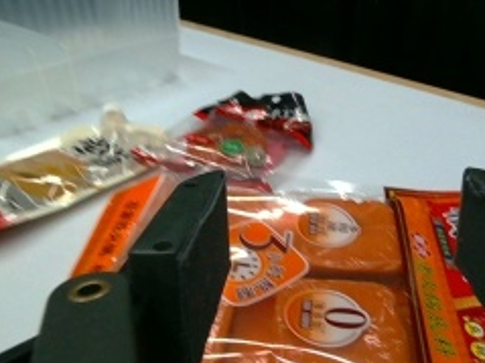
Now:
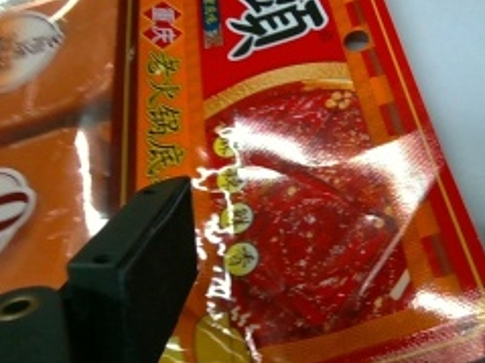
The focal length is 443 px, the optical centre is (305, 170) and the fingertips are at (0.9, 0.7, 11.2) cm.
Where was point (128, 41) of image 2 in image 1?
[406, 248]
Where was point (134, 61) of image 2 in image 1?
[411, 261]
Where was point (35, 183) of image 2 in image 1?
[366, 309]
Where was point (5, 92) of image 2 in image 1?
[324, 247]
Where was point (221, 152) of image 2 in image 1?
[470, 332]
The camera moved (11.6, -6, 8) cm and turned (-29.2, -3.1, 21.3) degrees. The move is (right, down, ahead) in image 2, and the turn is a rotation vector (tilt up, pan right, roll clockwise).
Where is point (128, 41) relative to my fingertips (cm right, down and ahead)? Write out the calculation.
Match in image 1: (406, 248)
Lens distortion: small
With the camera's turn undone = (406, 248) rotated by (29.2, 3.1, -21.3) degrees = (418, -32)
Disparity in x = 418 - 128 = 290 px
Pixels from centre = 418 - 305 = 113 px
Depth = (focal length · move right - pixels from centre · move ahead) / disparity = (443 · 11.6 - 113 · 8) / 290 = (5138.8 - 904) / 290 = 4234.8 / 290 = 14.6 cm
Right of the camera = (x - centre x) · depth / focal length = (128 - 305) · 14.6 / 443 = -5.8 cm
Down from the camera = (y - centre y) · depth / focal length = (41 - 170) · 14.6 / 443 = -4.3 cm
From the fingertips = (right, down, depth) - fingertips = (-5.8, -4.3, 14.6) - (0.9, 0.7, 11.2) = (-6.7, -5.0, 3.4) cm
Is that point where the fingertips would close? no
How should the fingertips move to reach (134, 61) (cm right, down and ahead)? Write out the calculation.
Match in image 1: (411, 261)
Lens distortion: small
With the camera's turn undone = (411, 261) rotated by (29.2, 3.1, -21.3) degrees = (426, -20)
Disparity in x = 426 - 134 = 292 px
Pixels from centre = 426 - 305 = 121 px
Depth = (focal length · move right - pixels from centre · move ahead) / disparity = (443 · 11.6 - 121 · 8) / 292 = (5138.8 - 968) / 292 = 4170.8 / 292 = 14.3 cm
Right of the camera = (x - centre x) · depth / focal length = (134 - 305) · 14.3 / 443 = -5.5 cm
Down from the camera = (y - centre y) · depth / focal length = (61 - 170) · 14.3 / 443 = -3.5 cm
From the fingertips = (right, down, depth) - fingertips = (-5.5, -3.5, 14.3) - (0.9, 0.7, 11.2) = (-6.4, -4.2, 3.1) cm
Is that point where the fingertips would close? no
